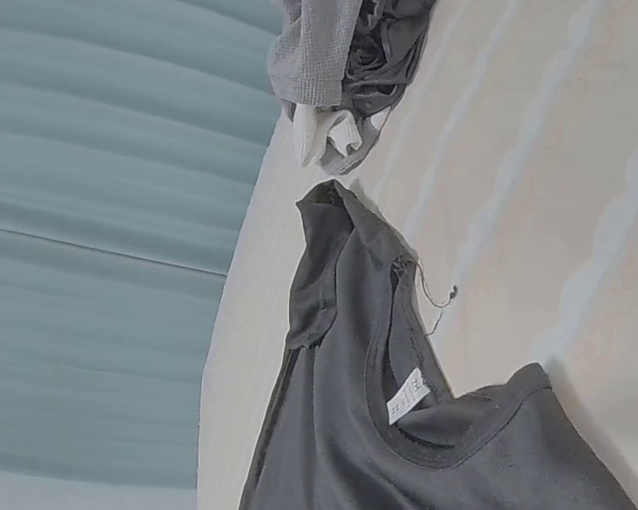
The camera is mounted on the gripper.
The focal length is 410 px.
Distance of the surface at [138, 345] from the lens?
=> approximately 79 inches
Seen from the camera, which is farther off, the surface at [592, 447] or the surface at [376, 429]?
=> the surface at [376, 429]
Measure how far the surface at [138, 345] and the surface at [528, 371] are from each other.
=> approximately 84 inches
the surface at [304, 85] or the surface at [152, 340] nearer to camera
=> the surface at [304, 85]
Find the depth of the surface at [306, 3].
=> approximately 13 inches
